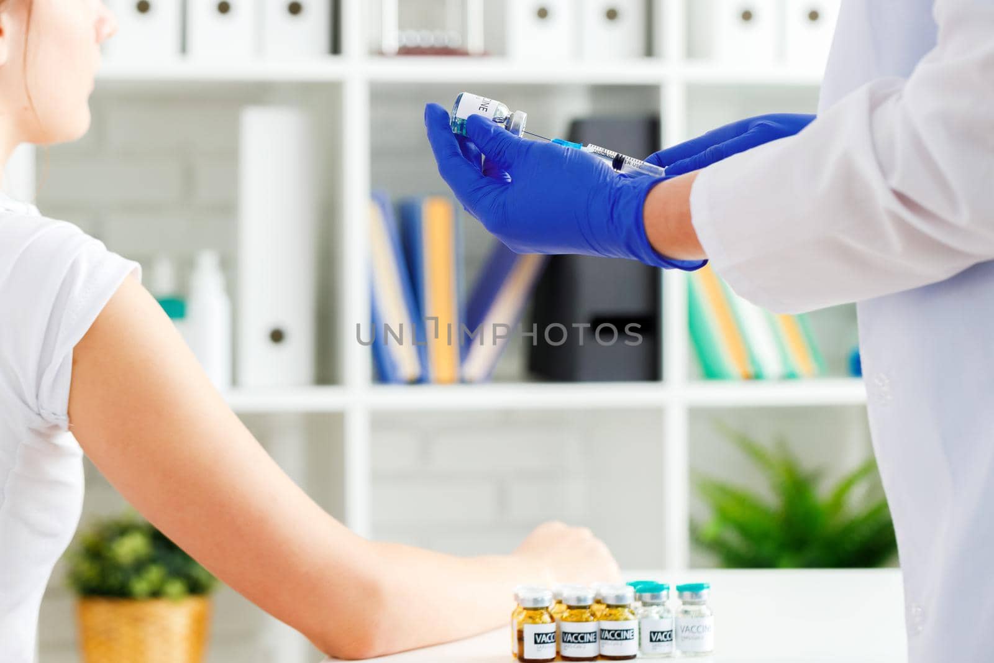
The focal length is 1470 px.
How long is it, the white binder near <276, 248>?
31 cm
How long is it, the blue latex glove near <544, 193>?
22 cm
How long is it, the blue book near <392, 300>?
21 cm
